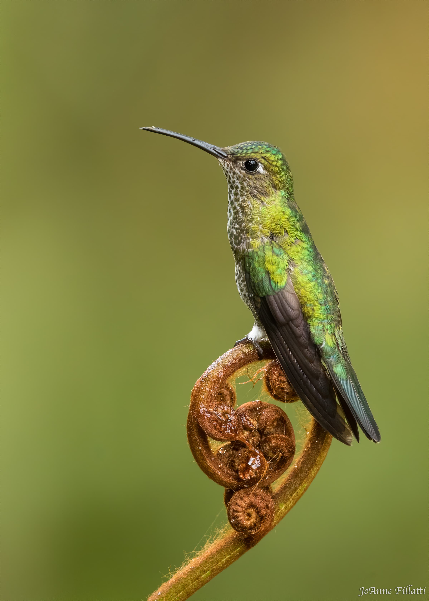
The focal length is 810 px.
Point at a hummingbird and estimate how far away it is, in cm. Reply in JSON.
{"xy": [289, 285], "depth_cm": 23.2}
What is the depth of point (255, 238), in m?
0.236
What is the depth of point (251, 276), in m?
0.235
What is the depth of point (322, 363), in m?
0.227
